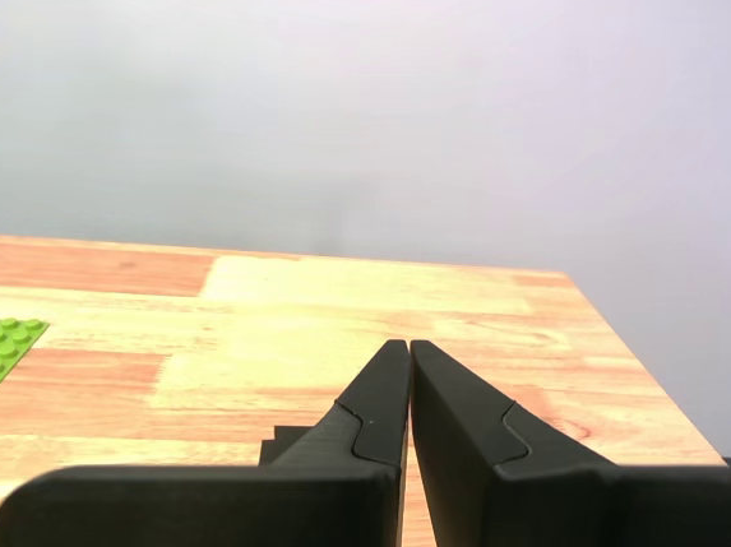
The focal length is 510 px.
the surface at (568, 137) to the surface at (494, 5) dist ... 11.0 inches.
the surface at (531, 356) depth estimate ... 15.8 inches.
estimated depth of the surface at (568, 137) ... 37.4 inches.
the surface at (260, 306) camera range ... 16.7 inches.
